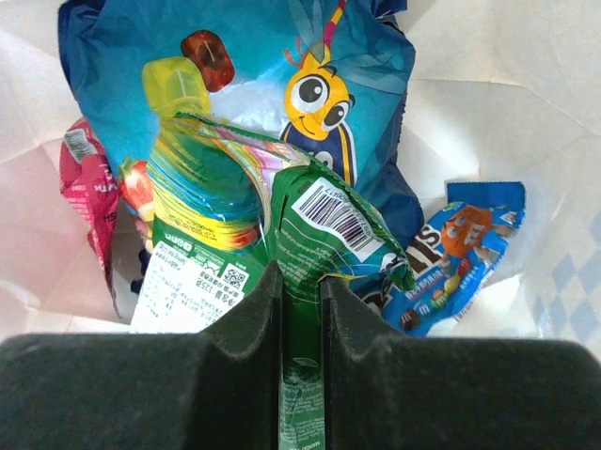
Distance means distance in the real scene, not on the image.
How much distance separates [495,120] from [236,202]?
198mm

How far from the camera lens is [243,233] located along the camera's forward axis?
153 millimetres

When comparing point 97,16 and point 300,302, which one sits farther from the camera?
point 97,16

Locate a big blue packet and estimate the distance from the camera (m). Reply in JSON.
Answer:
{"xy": [352, 56], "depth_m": 0.170}

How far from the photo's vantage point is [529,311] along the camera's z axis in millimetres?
205

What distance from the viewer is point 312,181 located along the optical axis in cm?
13.6

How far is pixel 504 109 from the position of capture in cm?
25.0

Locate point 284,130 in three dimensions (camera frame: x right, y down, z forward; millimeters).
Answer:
(-8, -46, 181)

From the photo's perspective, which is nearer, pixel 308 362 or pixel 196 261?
pixel 308 362

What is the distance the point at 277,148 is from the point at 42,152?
168 mm

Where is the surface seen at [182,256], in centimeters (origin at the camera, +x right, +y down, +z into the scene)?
(-5.4, 1.5, 16.9)

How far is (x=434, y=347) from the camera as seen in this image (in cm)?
3.3

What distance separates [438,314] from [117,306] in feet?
0.65

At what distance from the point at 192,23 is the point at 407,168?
0.512 feet

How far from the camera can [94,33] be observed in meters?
0.17

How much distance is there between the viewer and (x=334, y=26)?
16.4cm

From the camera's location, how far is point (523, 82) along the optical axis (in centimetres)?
24.5

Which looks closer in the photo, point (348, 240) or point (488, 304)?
point (348, 240)
